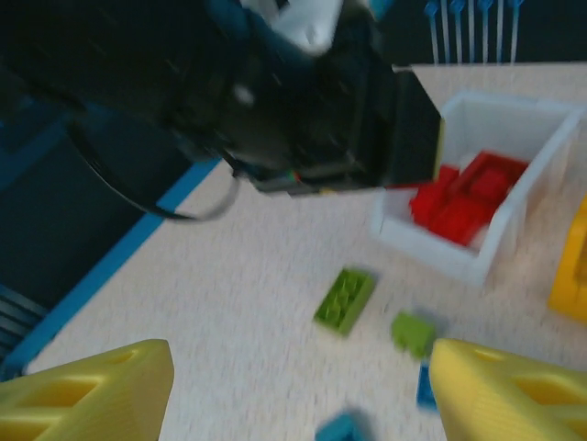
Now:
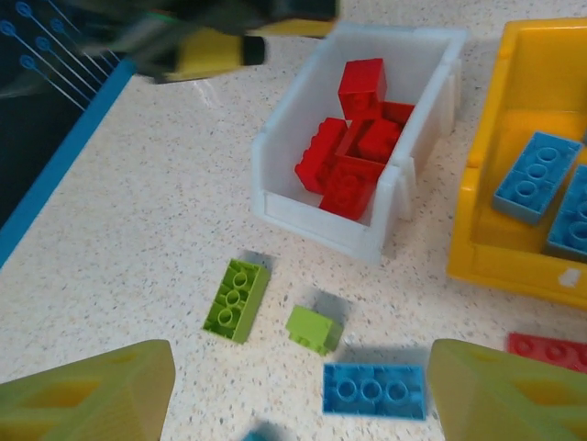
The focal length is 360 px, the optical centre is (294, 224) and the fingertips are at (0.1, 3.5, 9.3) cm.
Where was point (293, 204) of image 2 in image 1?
[407, 228]
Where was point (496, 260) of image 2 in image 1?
out of view
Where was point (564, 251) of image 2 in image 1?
out of view
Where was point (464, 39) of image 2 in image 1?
[581, 114]
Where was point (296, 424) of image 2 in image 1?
[385, 413]
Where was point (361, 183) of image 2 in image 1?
[472, 220]
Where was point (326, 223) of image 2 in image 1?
[435, 248]
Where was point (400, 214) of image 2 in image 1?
[504, 252]
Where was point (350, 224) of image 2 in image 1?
[458, 252]
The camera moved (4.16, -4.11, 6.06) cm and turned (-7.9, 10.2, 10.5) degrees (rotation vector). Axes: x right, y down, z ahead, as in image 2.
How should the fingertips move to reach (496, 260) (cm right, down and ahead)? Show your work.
Same point in image 1: out of view, so can't triangulate
Estimated depth ~ 22.1 cm
Right of the camera = (x - centre x) * depth / focal length = (496 - 294) * 22.1 / 360 = 12.4 cm
Down from the camera = (y - centre y) * depth / focal length = (260 - 224) * 22.1 / 360 = 2.2 cm
From the fingertips = (right, down, depth) - fingertips = (12.4, 2.2, 22.1) - (0.1, 3.5, 9.3) = (12.3, -1.3, 12.8) cm
Would closing now pinch that exact spot? no
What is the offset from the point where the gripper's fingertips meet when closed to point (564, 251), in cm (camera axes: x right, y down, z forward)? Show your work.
Same point in image 1: out of view, so can't triangulate
Estimated depth ~ 22.4 cm
Right of the camera ~ 17.0 cm
Down from the camera ~ 1.7 cm
From the fingertips = (right, down, depth) - fingertips = (17.0, 1.7, 22.4) - (0.1, 3.5, 9.3) = (16.9, -1.8, 13.1) cm
Would closing now pinch that exact spot? no
